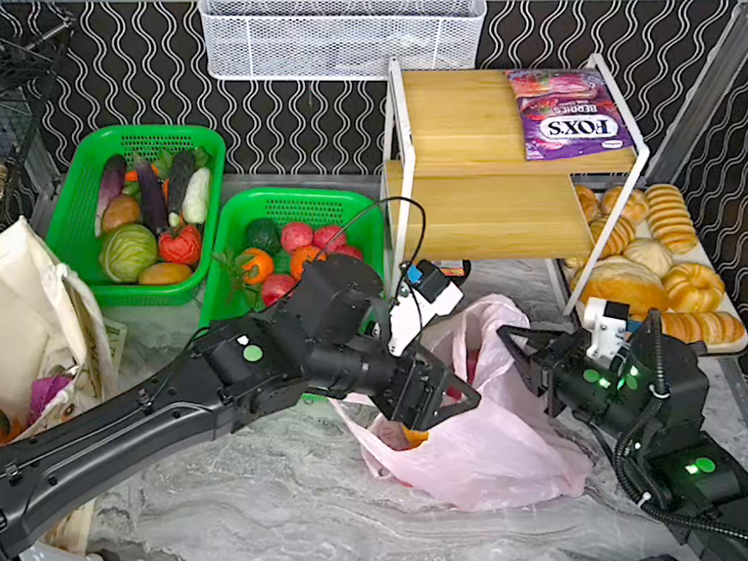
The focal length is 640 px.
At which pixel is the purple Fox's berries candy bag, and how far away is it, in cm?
(565, 112), 80.2 cm
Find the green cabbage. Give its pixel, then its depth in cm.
(126, 249), 100.8 cm
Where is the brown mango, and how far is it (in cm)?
(154, 273), 100.9 cm
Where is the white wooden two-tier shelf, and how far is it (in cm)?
(481, 164), 78.7 cm
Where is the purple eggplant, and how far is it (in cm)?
(152, 201), 113.7 cm
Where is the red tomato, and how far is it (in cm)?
(180, 244), 104.8 cm
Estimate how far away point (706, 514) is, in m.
0.54
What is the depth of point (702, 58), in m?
1.06
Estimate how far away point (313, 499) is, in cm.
86.0
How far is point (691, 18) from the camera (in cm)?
100.5
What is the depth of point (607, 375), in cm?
66.7
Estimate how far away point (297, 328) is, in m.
0.55
